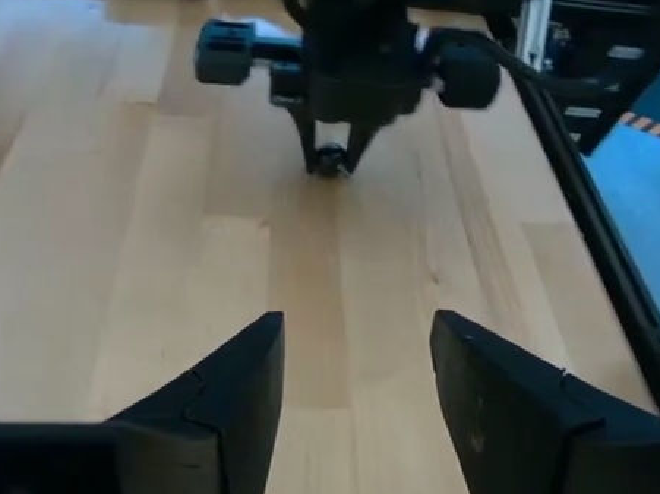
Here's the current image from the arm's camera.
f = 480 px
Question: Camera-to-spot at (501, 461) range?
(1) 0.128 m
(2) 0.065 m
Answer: (2) 0.065 m

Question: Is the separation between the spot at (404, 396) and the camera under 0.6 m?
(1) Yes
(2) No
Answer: (1) Yes

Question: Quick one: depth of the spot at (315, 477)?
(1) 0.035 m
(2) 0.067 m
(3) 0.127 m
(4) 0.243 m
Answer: (4) 0.243 m

